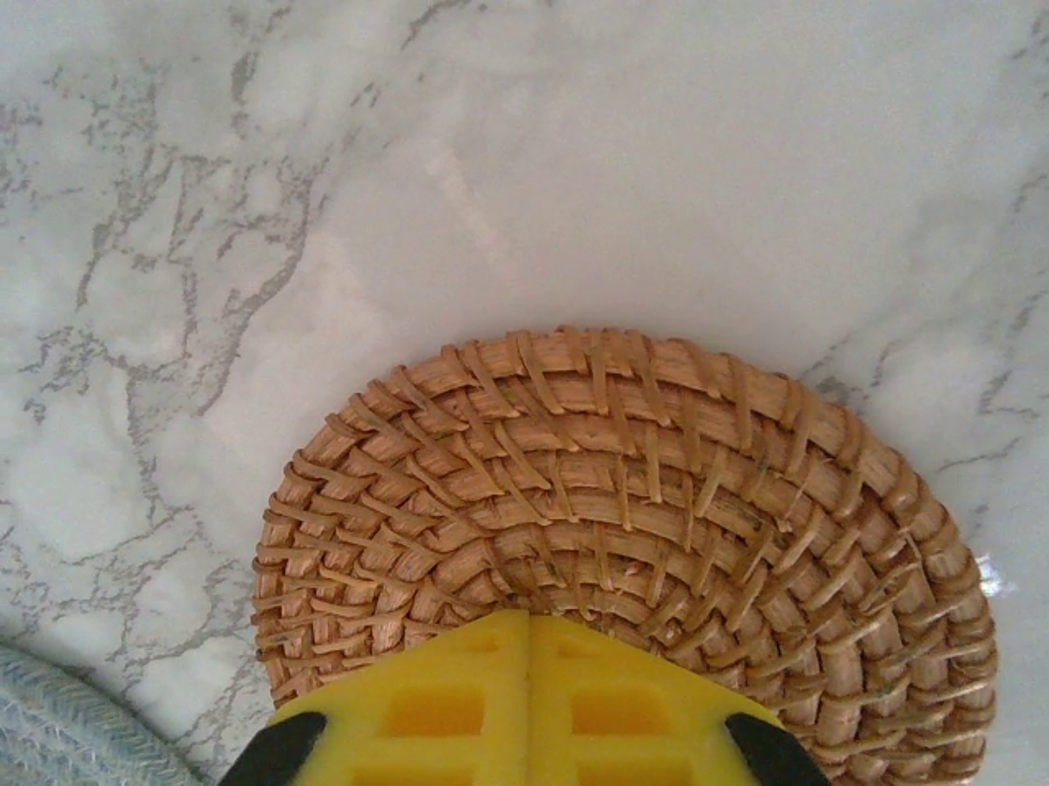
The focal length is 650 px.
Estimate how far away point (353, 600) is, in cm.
9.7
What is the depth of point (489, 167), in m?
0.076
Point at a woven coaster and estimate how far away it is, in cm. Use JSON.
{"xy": [661, 492], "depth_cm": 8.1}
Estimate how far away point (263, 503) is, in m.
0.101
